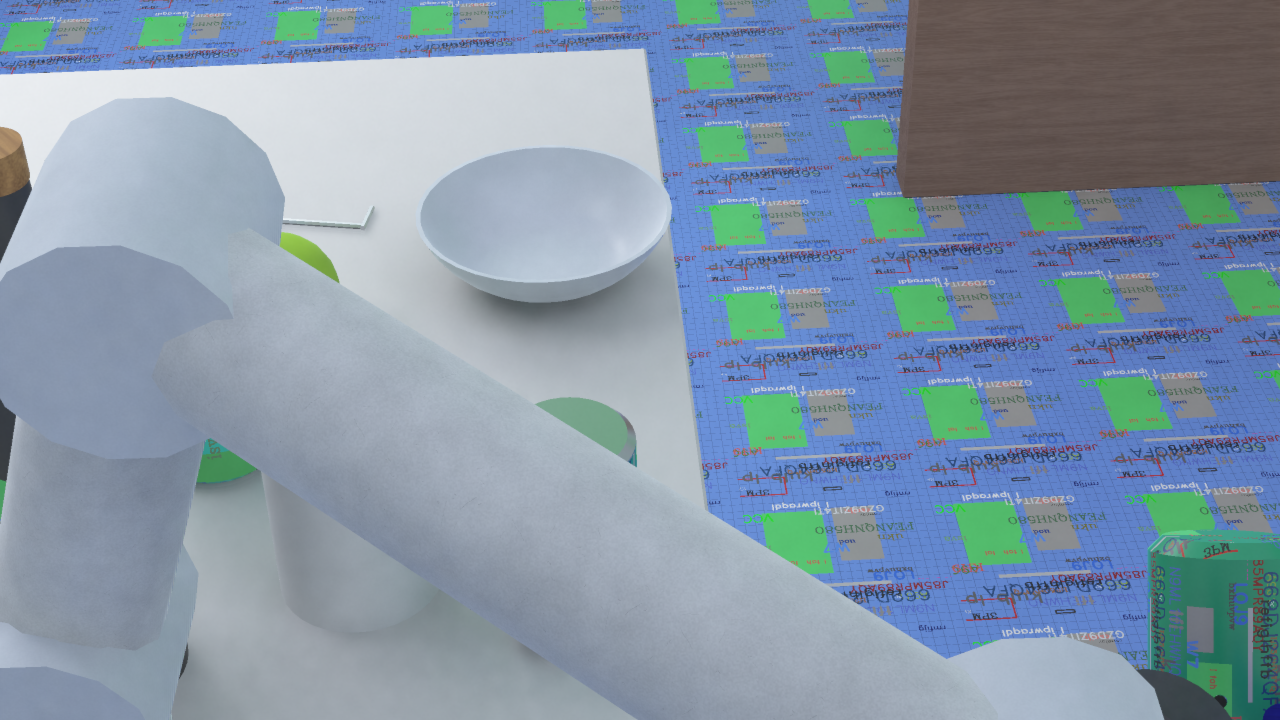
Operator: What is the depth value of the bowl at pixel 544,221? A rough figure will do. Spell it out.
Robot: One hundred thirty centimetres.
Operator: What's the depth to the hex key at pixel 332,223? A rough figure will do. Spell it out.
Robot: One hundred thirty-one centimetres.
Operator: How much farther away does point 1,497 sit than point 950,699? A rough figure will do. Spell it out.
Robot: Thirty-one centimetres.
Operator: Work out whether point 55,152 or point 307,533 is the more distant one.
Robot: Point 307,533.
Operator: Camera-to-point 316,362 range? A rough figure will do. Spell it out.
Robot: Sixty-two centimetres.
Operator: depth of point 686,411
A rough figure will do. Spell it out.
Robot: One hundred fourteen centimetres.
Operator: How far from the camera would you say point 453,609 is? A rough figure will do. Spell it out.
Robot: One hundred one centimetres.
